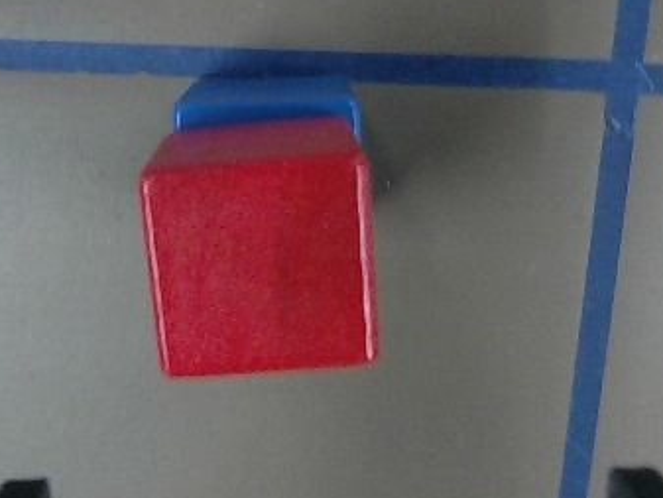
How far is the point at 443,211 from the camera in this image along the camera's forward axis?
297 mm

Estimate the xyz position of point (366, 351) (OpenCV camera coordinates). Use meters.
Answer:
(0.008, 0.022, 0.206)

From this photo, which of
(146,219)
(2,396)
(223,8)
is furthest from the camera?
(2,396)

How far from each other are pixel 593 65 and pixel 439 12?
0.051 m

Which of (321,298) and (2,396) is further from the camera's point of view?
(2,396)

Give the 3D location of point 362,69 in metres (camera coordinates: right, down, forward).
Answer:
(0.010, -0.056, 0.281)

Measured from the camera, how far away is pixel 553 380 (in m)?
0.318

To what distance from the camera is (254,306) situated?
20.2 centimetres

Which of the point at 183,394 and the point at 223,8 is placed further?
the point at 183,394

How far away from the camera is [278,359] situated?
0.205m

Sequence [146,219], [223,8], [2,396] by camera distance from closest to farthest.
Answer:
[146,219] → [223,8] → [2,396]

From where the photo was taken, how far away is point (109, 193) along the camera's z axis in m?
0.290

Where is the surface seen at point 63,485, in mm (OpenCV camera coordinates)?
(-94, 83, 322)

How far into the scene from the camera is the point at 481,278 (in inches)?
12.00

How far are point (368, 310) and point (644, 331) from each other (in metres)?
0.146

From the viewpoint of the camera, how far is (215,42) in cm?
27.7

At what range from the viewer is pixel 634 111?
0.290 meters

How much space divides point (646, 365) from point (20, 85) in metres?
0.225

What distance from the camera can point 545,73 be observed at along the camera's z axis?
285mm

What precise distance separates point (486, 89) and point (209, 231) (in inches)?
4.91

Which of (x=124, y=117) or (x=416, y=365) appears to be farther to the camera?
(x=416, y=365)

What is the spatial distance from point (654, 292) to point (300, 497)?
0.454 ft

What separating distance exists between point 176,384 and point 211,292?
121 mm
